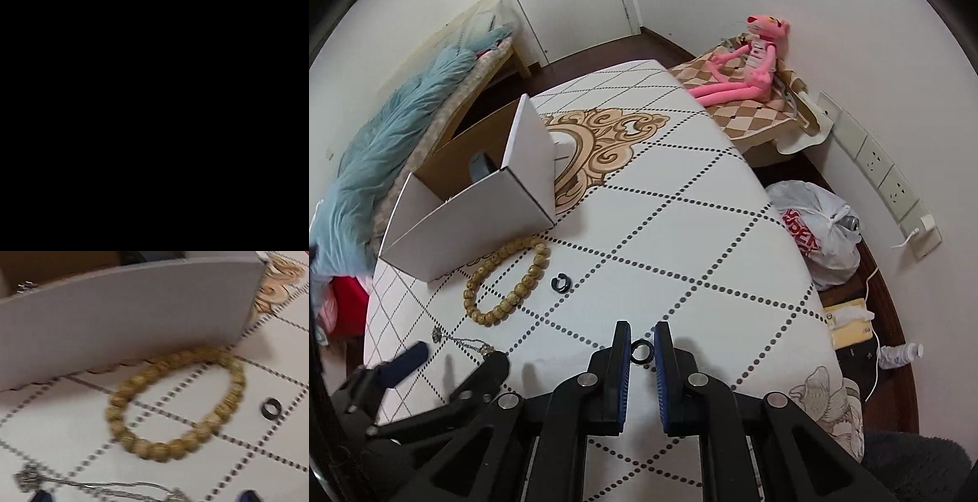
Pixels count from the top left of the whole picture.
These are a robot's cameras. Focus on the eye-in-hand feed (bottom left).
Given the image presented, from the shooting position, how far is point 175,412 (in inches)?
6.04

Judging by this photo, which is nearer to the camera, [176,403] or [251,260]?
[251,260]

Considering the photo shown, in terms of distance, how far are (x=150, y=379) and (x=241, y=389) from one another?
0.183ft

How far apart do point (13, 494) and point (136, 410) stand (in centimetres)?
8.7

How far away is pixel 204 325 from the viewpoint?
0.512 feet

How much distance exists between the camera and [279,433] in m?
0.145

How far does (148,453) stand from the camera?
5.35 inches

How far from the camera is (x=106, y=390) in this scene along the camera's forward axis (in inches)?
6.36

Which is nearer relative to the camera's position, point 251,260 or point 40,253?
point 251,260

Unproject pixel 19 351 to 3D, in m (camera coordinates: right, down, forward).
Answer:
(-0.075, -0.016, 0.137)

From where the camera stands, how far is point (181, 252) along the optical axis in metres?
0.233

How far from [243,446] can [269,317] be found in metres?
0.114

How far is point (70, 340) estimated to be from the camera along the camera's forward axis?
14.2cm

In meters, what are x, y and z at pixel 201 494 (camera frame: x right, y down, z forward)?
(0.025, 0.060, 0.127)

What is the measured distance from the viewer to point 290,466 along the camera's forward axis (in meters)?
0.134

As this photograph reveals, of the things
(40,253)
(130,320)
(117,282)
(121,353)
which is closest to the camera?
(117,282)

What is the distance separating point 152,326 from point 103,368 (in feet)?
0.142
